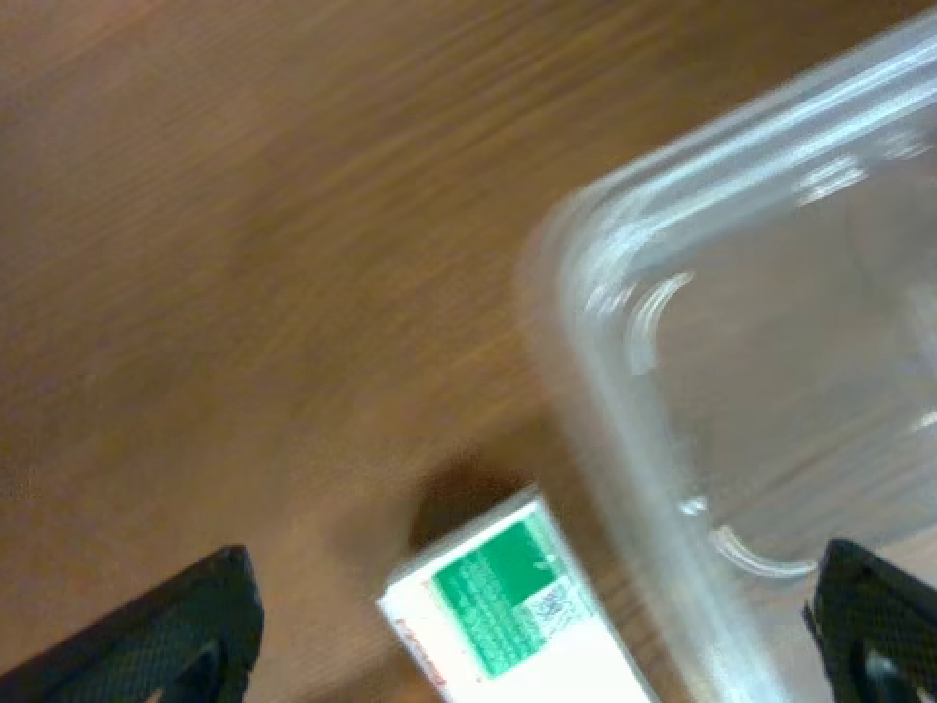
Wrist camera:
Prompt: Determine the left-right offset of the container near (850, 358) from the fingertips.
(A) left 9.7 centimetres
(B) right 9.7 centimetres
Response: B

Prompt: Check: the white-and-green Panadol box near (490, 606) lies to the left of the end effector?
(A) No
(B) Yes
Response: B

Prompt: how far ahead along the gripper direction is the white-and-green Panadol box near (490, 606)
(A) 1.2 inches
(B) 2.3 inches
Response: B

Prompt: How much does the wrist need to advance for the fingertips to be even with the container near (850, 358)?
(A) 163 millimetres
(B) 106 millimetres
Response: B

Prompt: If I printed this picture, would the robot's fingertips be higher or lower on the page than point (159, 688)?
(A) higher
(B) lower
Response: A

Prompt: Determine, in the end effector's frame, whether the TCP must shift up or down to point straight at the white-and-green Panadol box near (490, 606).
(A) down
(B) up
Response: A

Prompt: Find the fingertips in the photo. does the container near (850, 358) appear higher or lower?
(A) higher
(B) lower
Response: A

